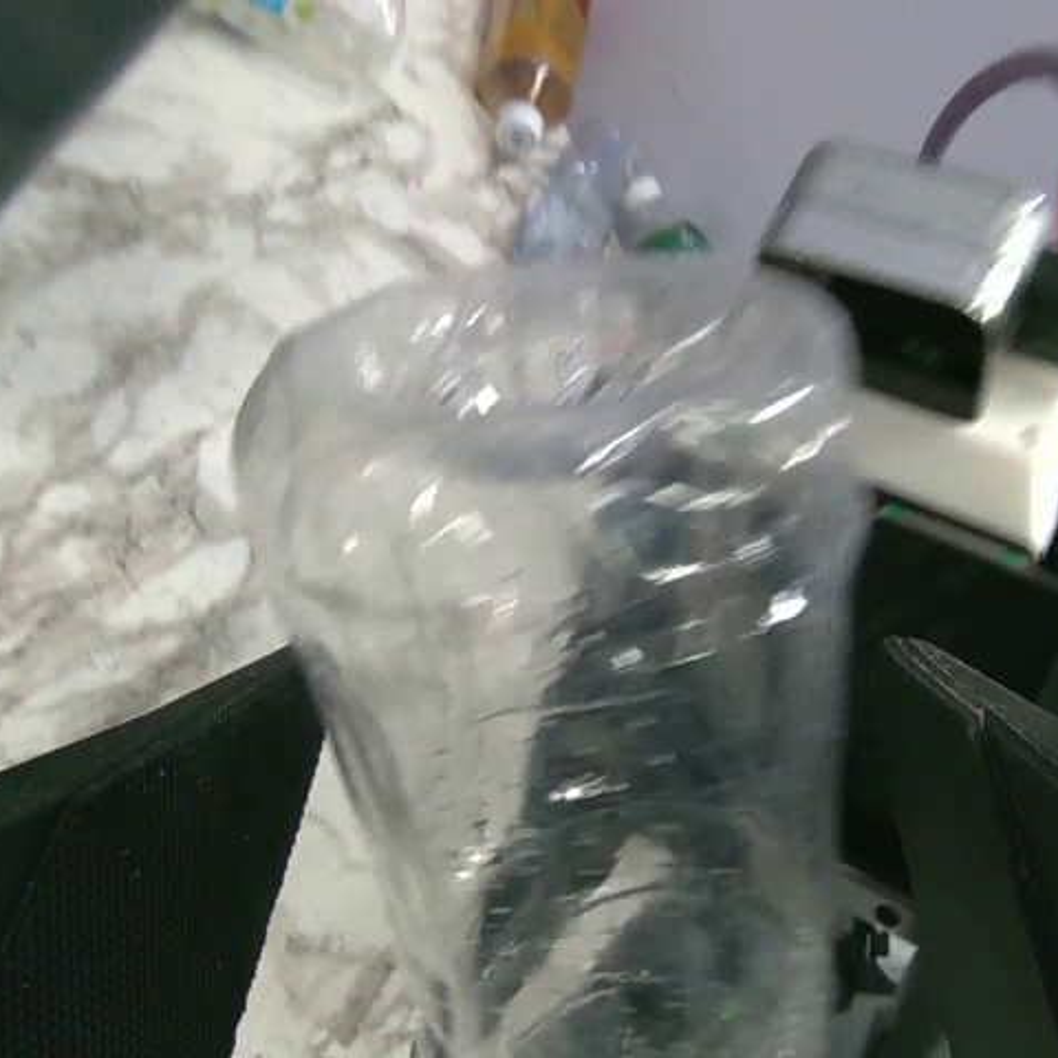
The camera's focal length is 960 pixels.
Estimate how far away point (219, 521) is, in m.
0.45
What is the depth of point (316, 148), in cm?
55.8
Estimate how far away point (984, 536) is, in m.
0.18
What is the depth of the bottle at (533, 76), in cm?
65.7
